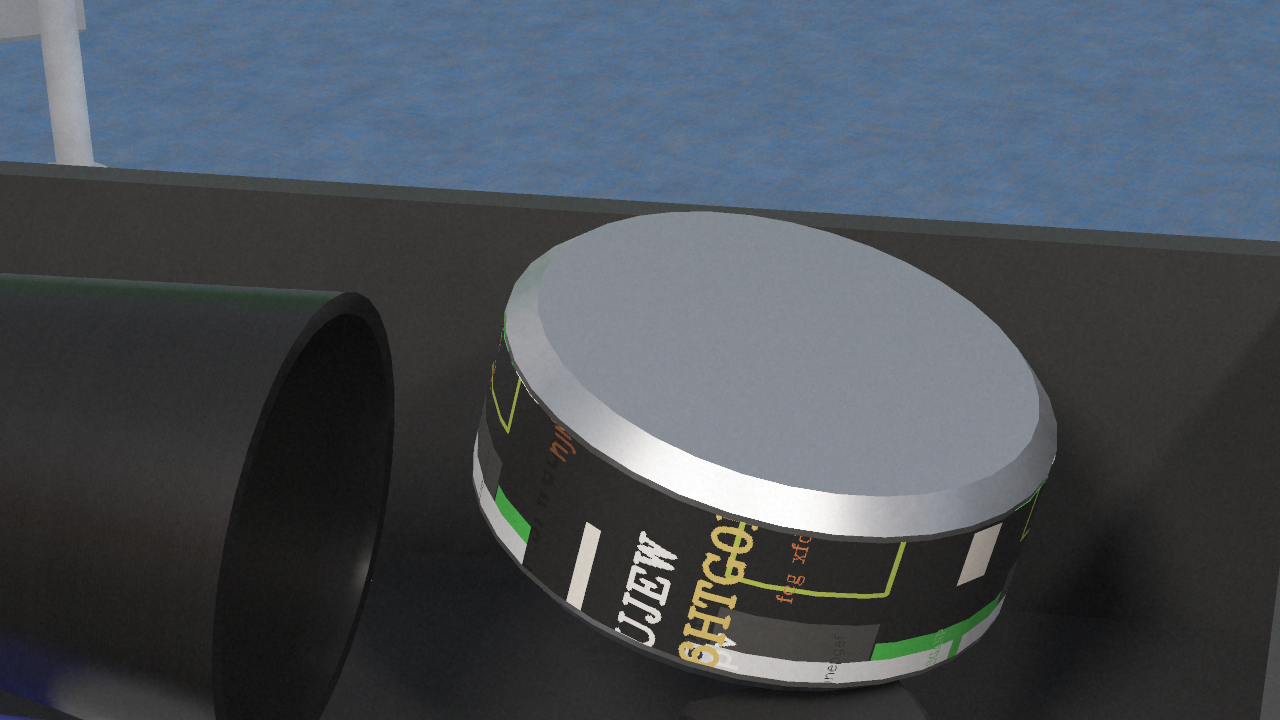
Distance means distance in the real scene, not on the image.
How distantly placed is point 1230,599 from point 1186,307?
5.6 centimetres

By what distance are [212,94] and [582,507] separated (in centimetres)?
344.4

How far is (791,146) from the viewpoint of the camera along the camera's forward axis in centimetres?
347.5

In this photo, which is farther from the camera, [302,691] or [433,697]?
[433,697]

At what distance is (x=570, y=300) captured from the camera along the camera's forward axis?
40.5 cm

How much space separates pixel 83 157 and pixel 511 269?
1623 mm

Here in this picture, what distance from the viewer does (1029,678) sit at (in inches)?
18.69

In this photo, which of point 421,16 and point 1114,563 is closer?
point 1114,563

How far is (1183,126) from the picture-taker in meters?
3.495

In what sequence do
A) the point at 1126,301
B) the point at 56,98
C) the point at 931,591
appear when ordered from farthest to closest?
1. the point at 56,98
2. the point at 1126,301
3. the point at 931,591

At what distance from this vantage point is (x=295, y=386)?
0.408m

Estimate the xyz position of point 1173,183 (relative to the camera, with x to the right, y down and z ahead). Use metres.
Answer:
(0.644, -0.213, 3.301)

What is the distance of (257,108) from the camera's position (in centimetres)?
369.4

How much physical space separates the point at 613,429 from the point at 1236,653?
0.153 m

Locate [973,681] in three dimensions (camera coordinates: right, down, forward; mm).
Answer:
(58, 56, 474)

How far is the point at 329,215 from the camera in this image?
503mm

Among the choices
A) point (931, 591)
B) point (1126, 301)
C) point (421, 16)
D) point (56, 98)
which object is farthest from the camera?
point (421, 16)

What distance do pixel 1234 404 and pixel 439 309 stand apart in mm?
144

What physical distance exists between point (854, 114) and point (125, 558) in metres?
3.268

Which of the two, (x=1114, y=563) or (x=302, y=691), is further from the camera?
(x=1114, y=563)

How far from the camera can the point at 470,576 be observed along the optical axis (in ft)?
1.695

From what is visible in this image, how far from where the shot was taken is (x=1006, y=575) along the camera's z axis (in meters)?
0.405

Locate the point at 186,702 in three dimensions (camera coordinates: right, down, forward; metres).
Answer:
(-0.059, 0.045, 0.358)
